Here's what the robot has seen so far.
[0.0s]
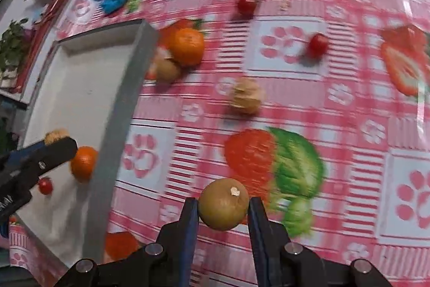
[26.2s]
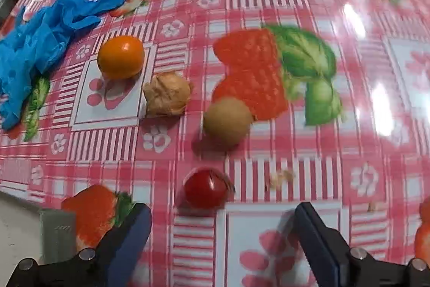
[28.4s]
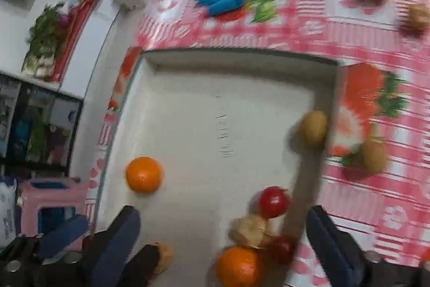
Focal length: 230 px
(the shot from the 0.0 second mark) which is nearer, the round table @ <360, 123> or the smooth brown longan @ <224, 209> The smooth brown longan
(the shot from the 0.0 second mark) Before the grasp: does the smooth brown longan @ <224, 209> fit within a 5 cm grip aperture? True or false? True
